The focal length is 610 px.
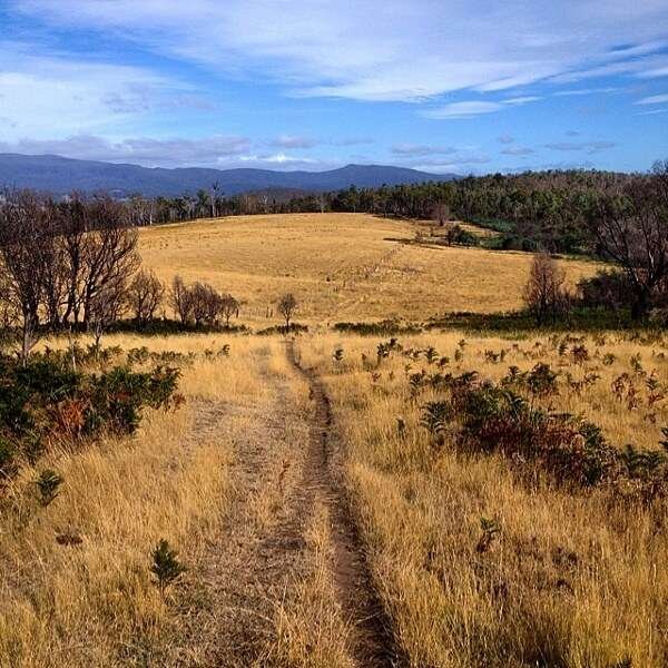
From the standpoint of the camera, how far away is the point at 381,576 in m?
4.41

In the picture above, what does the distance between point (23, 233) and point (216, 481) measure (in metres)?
12.3

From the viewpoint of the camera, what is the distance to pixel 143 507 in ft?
18.7

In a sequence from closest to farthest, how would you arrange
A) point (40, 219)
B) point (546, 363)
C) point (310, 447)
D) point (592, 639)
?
1. point (592, 639)
2. point (310, 447)
3. point (546, 363)
4. point (40, 219)

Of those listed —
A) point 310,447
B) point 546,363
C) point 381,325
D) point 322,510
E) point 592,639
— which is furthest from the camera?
point 381,325

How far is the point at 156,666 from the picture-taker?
357 centimetres

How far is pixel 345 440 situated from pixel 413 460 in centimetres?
156

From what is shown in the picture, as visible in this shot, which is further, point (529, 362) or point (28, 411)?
point (529, 362)

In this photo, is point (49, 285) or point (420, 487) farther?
point (49, 285)

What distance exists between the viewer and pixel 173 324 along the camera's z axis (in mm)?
37062

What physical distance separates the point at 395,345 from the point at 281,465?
11641 millimetres

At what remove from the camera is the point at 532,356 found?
51.2ft

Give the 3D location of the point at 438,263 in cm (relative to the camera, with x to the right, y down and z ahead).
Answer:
(1217, -826, 7162)

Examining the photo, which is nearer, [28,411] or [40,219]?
[28,411]

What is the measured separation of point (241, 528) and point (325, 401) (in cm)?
653

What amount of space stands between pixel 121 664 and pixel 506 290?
59.3 meters

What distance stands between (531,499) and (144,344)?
19844 millimetres

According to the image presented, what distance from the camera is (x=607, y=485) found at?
611cm

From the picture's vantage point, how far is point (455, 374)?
13531 millimetres

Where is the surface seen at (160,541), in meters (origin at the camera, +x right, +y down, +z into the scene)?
(-1.29, 1.55, 4.58)

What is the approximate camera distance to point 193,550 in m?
4.99

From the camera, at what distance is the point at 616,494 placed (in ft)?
19.3

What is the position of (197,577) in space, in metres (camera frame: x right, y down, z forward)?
(-1.02, 1.82, 4.58)
